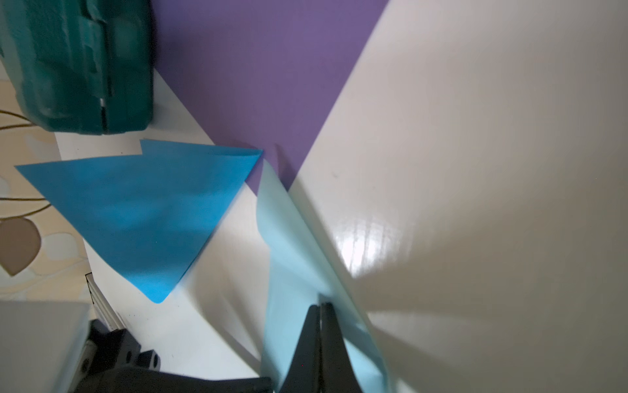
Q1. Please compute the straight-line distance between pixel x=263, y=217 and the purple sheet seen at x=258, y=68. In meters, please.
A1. The distance is about 0.058 m.

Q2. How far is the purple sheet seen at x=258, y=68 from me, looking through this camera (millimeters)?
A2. About 87 mm.

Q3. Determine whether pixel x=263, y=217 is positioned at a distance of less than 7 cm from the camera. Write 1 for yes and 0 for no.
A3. 0

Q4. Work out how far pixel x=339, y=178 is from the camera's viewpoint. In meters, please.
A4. About 0.076 m from the camera.

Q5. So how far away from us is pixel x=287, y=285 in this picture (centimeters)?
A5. Around 10.5 cm.

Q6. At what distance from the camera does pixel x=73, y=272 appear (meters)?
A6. Somewhere near 0.541 m.

